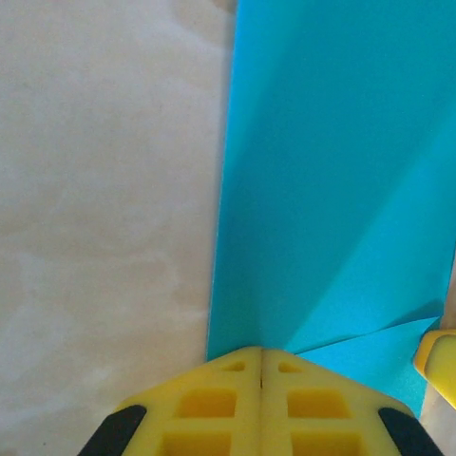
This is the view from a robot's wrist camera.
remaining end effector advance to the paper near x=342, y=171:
24 millimeters.
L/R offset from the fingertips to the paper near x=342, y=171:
Right: 21 millimeters.
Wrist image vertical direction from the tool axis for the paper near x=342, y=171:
Up.
